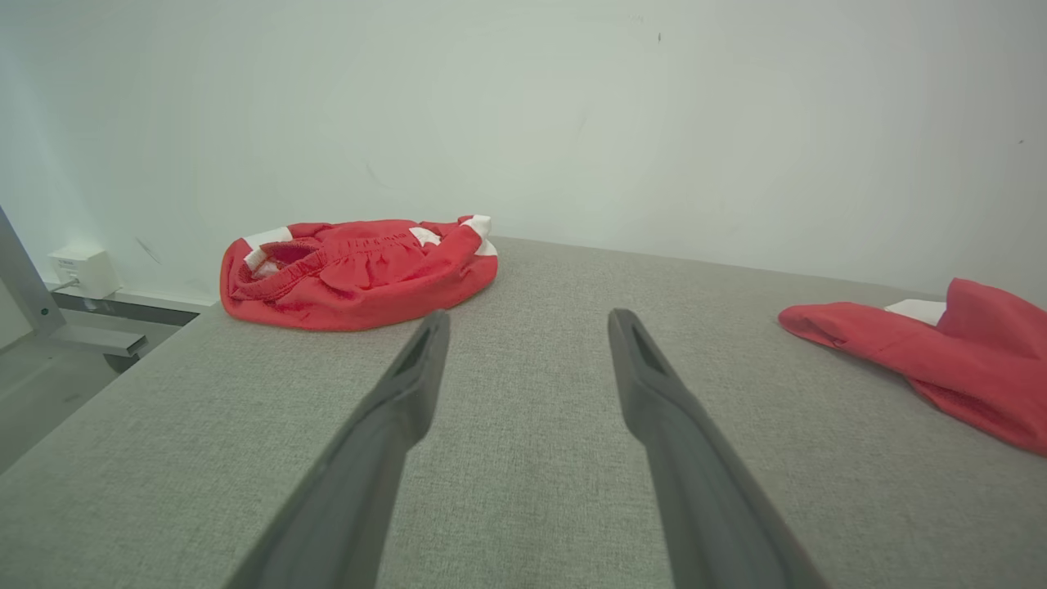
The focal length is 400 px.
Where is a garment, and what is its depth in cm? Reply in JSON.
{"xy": [347, 276], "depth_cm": 30.4}
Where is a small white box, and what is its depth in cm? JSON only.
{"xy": [100, 275], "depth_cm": 71.4}
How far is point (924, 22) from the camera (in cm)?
48.2
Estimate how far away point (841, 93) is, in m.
0.530
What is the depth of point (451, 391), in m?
0.258
